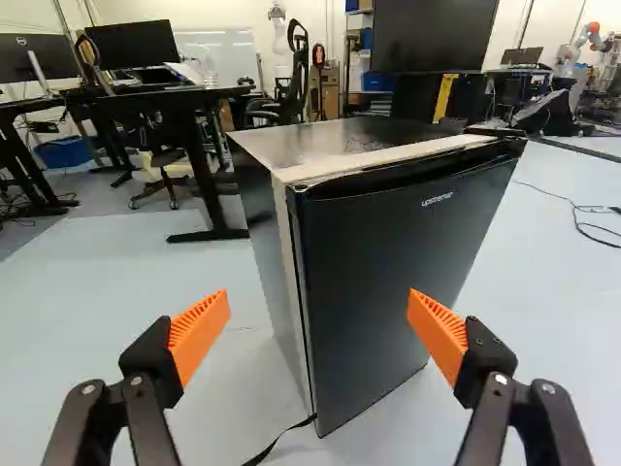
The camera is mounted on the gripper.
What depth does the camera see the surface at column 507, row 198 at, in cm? Around 201.5 cm.
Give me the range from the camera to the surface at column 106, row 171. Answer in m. Roughly 3.109 m from the viewpoint.
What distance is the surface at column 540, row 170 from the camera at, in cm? 259.9 cm.
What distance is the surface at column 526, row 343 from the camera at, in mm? Depth: 909 mm.
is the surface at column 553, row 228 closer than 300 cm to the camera Yes.
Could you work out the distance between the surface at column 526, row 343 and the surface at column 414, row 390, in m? My estimate is 0.524 m.
